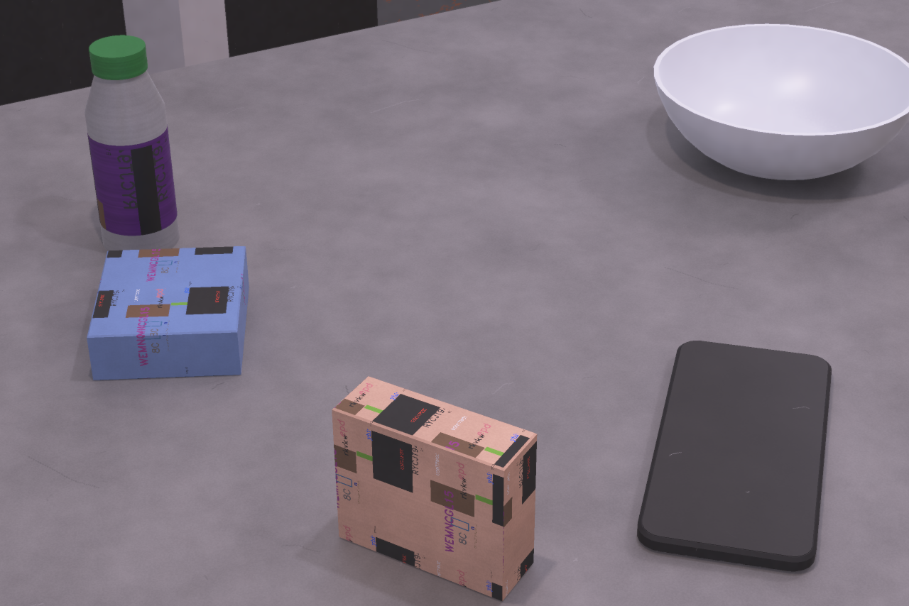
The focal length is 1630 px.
Query: How much farther off is the spot at pixel [856, 69] than the bottle at [130, 149]? Answer in inches. Return JSON.
Result: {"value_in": 6.4}
Query: Can you tell how much farther the camera is from the spot at pixel [905, 98] than from the box at [435, 486]? Answer in inches. Return JSON.
Result: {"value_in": 13.1}
Query: Based on this photo, what's the distance between the box at [435, 486] and the bottle at [130, 149]? Answer in inches. Return JSON.
Result: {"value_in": 12.5}
